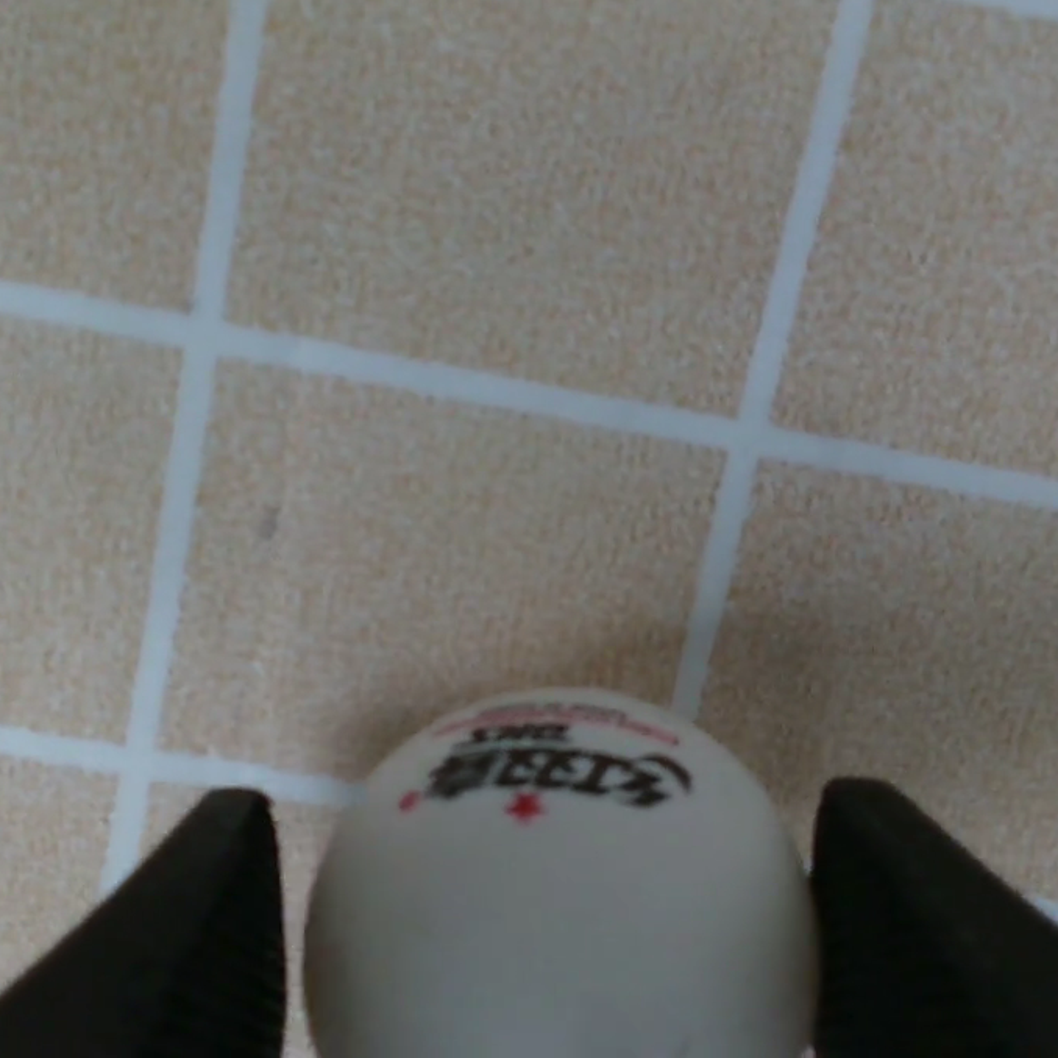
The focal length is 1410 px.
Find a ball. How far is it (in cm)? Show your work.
Position in the image: (560, 907)
Edges: (319, 873), (804, 873)
Span in pixels = 804 − 319 = 485 px
Actual span ≈ 3.5 cm
Distance = focal length × actual span / span in pixels = 1410 × 3.5 / 485 = 10.2 cm
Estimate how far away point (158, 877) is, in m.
0.098
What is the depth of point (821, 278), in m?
0.121
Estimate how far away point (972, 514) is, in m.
0.126
